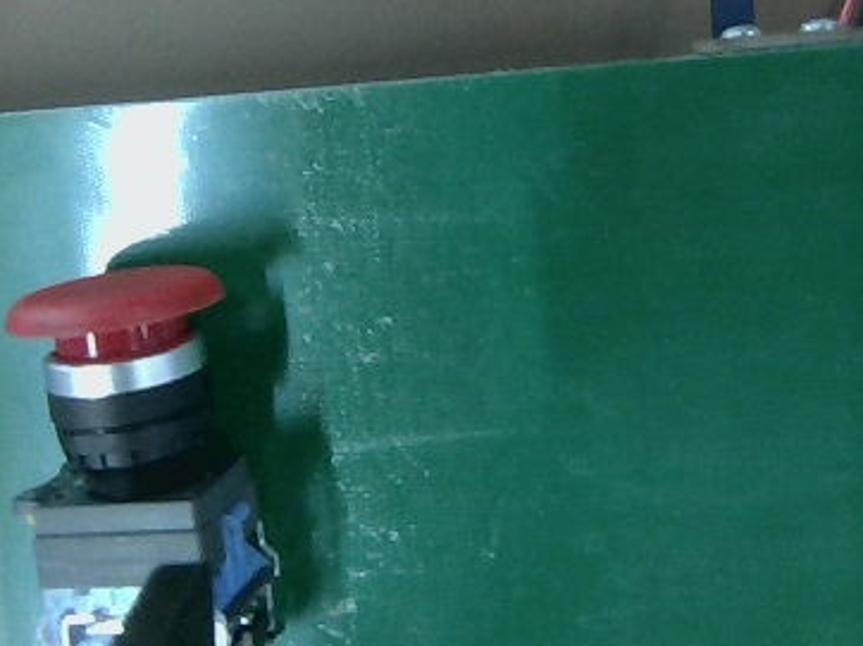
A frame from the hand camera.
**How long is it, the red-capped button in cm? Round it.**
I make the red-capped button about 4 centimeters.

